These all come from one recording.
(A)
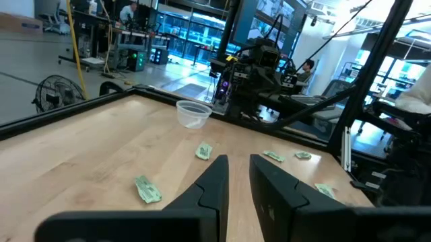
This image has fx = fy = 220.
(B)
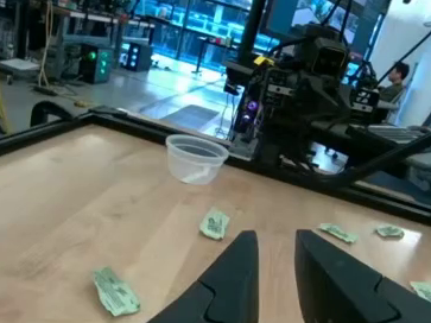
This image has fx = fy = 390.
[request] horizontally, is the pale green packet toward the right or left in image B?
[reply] left
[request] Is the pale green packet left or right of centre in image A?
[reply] left
